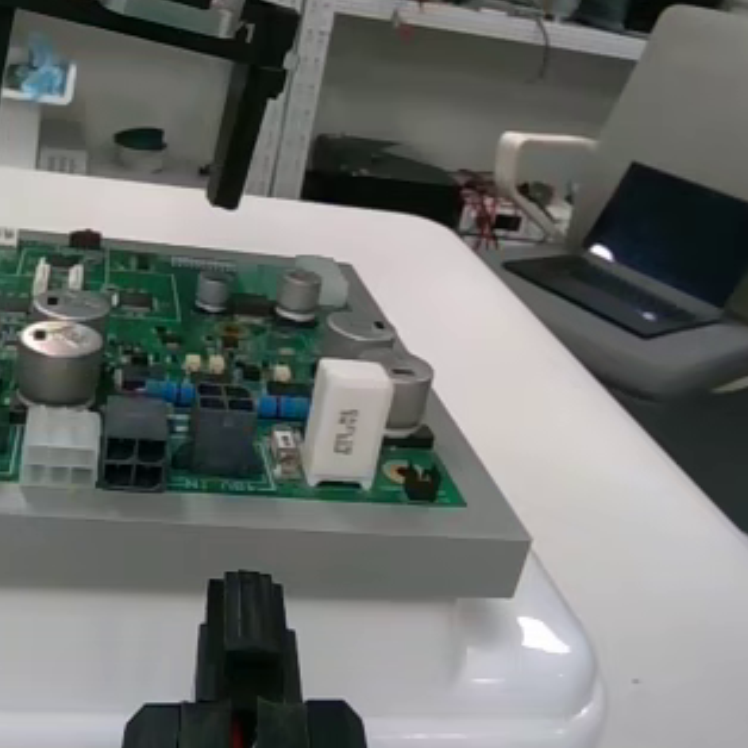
Question: Along whichever side is longest, how long is the white block at (348,410)? (in centimetres)
Answer: About 2.5 centimeters.

Question: how wide would u say the white block at (348,410) is
(in centimetres)
Answer: About 1.5 centimeters.

Question: What's the depth of the white block at (348,410) in this frame? (in centimetres)
Answer: About 19.1 centimeters.

Question: width check, the white connector at (51,446) vs 3 centimeters: is it wider
(Y/N)
Answer: N.

